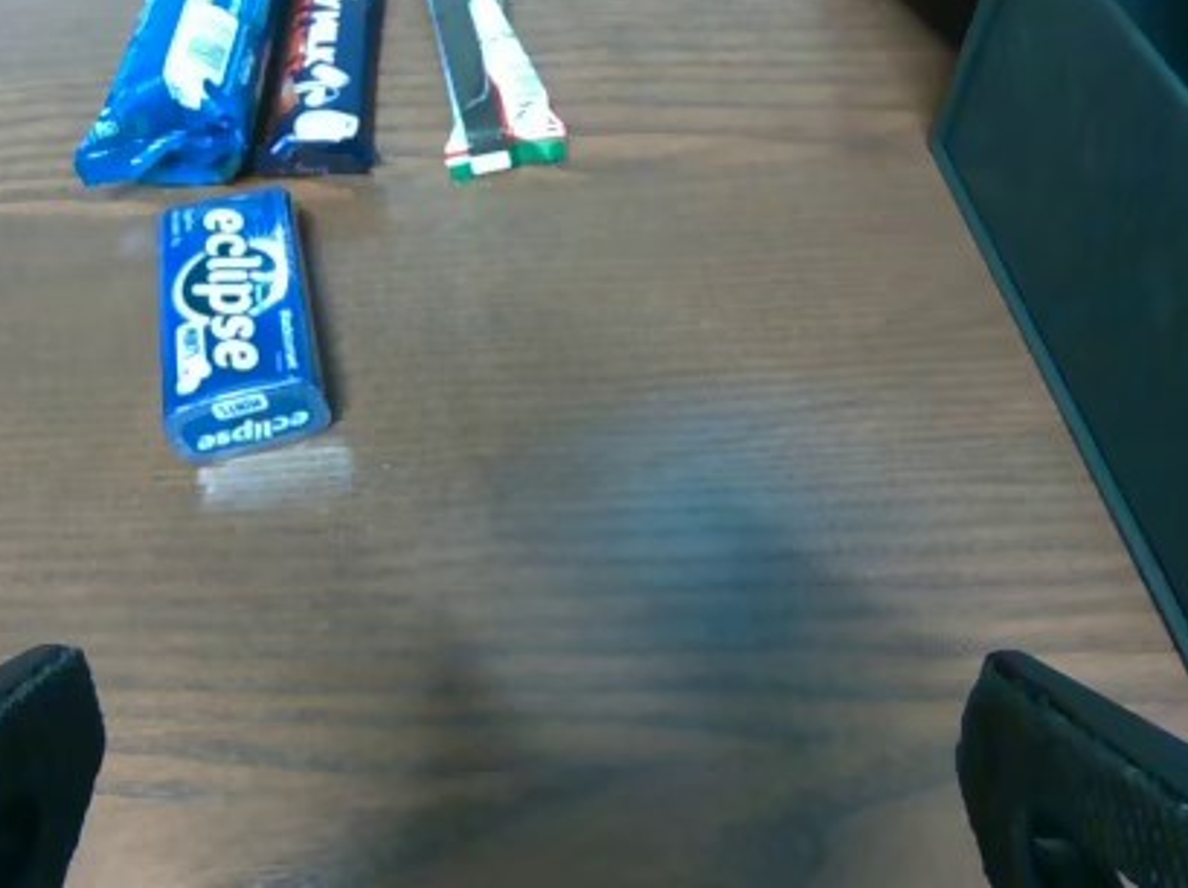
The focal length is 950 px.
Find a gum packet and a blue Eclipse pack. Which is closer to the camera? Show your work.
Gum packet: pixel (503, 132), depth: about 30.4 cm
Blue Eclipse pack: pixel (245, 393), depth: about 23.4 cm
Compare the depths: 23.4 < 30.4
Closer to the camera: blue Eclipse pack
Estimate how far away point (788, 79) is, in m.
0.331
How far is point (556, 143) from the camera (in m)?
0.303
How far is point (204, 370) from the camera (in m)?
0.236
